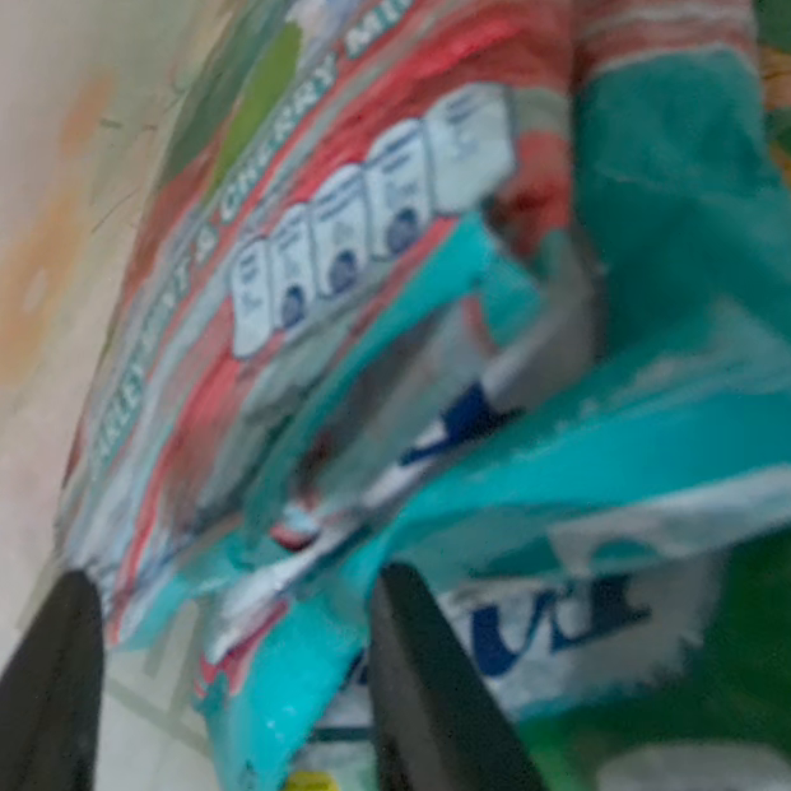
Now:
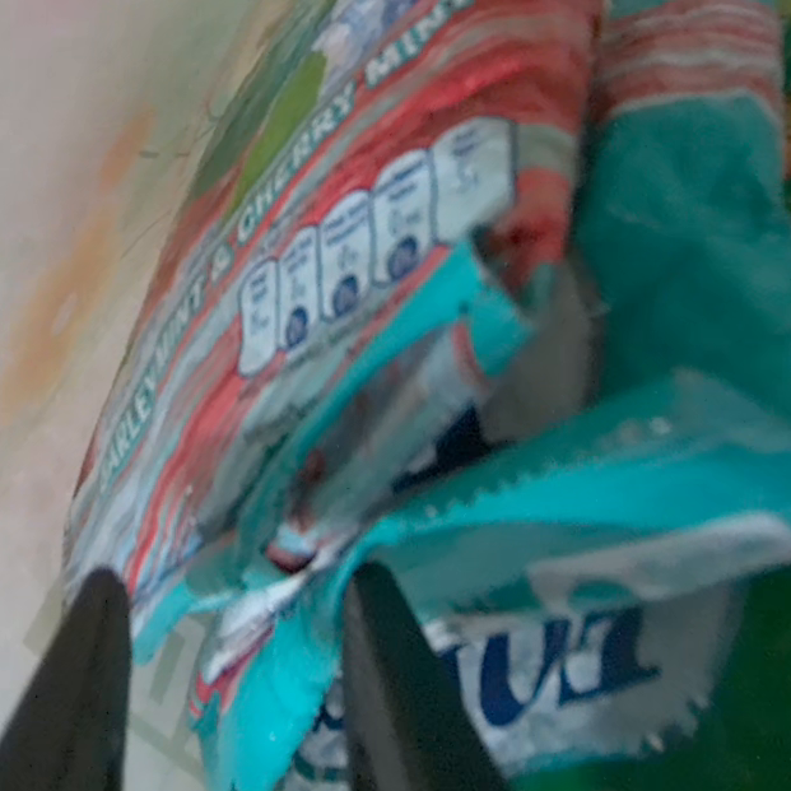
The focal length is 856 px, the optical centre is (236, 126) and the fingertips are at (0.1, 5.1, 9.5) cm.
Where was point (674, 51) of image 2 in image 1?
[651, 6]
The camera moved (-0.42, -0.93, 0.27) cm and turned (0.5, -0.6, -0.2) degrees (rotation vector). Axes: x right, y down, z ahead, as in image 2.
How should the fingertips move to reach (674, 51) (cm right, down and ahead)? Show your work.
Same point in image 1: (651, 6)
Lens distortion: small, but non-square pixels can throw off triangulation
Depth by eye: about 11.2 cm
Right of the camera = (x - centre x) * depth / focal length = (674 - 236) * 11.2 / 856 = 5.7 cm
Down from the camera = (y - centre y) * depth / focal length = (51 - 126) * 11.2 / 856 = -1.0 cm
From the fingertips = (right, down, depth) - fingertips = (5.7, -1.0, 11.2) - (0.1, 5.1, 9.5) = (5.6, -6.1, 1.7) cm
Between the fingers? no
